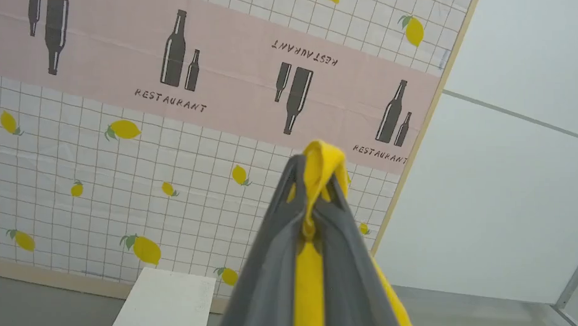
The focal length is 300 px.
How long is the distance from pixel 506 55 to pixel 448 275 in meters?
0.92

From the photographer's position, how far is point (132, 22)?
2.217 ft

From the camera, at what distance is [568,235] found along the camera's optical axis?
4.250 feet

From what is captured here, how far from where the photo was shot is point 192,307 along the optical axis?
84.3 centimetres

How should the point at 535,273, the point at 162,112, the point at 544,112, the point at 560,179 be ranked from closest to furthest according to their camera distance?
1. the point at 162,112
2. the point at 544,112
3. the point at 560,179
4. the point at 535,273

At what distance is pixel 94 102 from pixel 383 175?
0.80 metres

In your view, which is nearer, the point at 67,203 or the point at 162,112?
the point at 162,112

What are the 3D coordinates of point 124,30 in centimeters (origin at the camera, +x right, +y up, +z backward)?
(-38.1, 30.7, -68.0)

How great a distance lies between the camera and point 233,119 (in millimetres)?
784

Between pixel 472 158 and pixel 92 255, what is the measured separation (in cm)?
130.1

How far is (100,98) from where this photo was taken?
2.396 feet

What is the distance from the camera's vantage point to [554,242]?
4.271 feet

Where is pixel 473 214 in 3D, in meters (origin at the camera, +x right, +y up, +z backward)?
(0.745, -0.206, -1.196)

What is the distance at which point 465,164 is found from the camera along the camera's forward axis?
3.624ft

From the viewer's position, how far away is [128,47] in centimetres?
69.4

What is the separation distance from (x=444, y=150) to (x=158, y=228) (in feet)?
3.24

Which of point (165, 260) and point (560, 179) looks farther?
point (560, 179)

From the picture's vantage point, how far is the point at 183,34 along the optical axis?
69.8cm

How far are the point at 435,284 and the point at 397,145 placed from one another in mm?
805

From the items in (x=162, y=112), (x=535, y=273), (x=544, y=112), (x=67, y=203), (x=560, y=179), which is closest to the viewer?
(x=162, y=112)

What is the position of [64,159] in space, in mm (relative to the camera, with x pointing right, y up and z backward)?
(-579, 10, -778)

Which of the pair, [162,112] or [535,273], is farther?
[535,273]

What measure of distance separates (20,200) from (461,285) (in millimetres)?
1642
